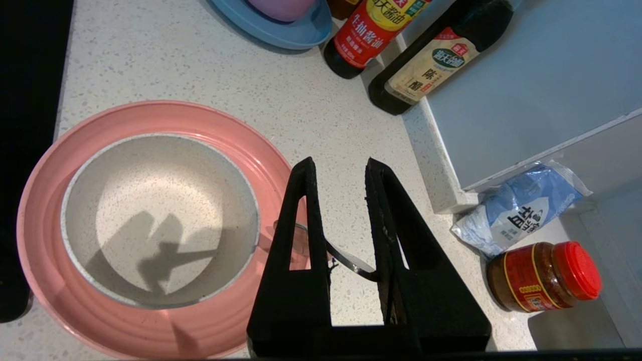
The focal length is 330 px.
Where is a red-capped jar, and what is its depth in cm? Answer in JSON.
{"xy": [546, 276], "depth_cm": 39.8}
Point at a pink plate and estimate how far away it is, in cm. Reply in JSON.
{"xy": [55, 281], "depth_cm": 19.5}
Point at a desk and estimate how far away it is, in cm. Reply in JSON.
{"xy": [321, 115], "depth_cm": 40.9}
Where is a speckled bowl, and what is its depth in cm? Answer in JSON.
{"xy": [160, 221], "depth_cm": 24.7}
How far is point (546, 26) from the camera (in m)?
0.376
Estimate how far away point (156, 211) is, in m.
0.249
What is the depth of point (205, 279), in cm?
24.0
